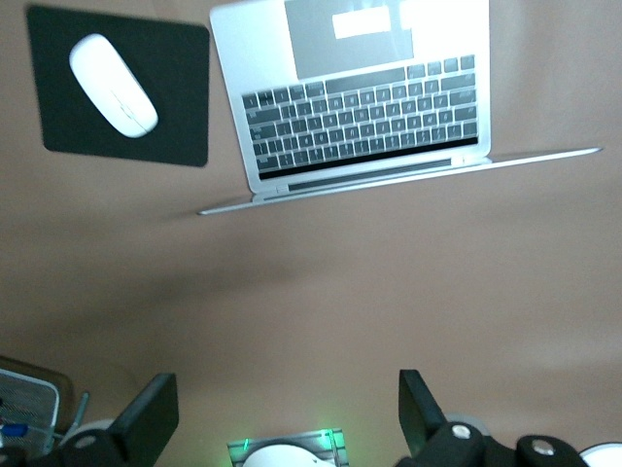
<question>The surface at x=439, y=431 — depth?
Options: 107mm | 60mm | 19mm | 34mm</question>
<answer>107mm</answer>
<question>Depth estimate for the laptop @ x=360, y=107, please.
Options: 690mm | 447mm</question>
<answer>447mm</answer>
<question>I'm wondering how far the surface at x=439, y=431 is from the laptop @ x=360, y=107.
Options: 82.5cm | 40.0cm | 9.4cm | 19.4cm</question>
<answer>40.0cm</answer>
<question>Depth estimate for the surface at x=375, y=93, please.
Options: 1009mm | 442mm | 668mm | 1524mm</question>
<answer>442mm</answer>
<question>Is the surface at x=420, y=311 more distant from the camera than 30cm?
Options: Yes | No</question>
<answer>Yes</answer>
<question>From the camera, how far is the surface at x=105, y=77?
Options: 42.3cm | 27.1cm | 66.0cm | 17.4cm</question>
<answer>42.3cm</answer>
